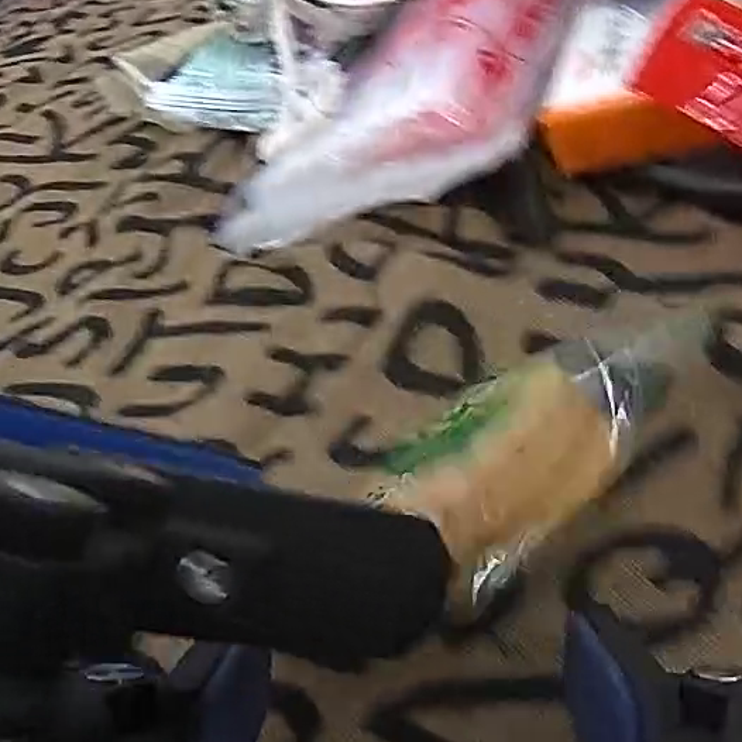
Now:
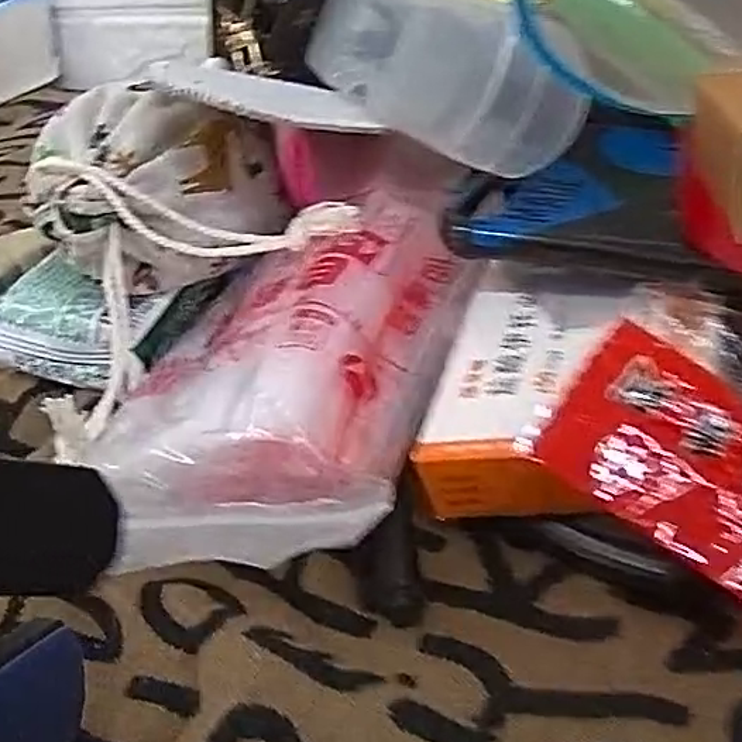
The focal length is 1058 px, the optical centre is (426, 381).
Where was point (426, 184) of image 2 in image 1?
out of view
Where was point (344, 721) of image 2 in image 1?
[500, 295]
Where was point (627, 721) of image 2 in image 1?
[725, 292]
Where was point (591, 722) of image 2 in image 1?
[697, 295]
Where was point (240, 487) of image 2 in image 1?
[402, 147]
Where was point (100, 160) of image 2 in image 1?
out of view
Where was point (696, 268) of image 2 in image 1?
out of view
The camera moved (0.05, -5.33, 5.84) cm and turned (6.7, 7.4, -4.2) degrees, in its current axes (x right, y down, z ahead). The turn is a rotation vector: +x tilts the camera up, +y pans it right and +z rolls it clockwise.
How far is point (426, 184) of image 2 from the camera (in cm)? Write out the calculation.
In image 1: out of view, so can't triangulate
Estimated depth ≈ 29.7 cm
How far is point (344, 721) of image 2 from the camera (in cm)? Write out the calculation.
In image 1: (500, 295)
Lens distortion: too large to triangulate
Estimated depth ≈ 18.6 cm
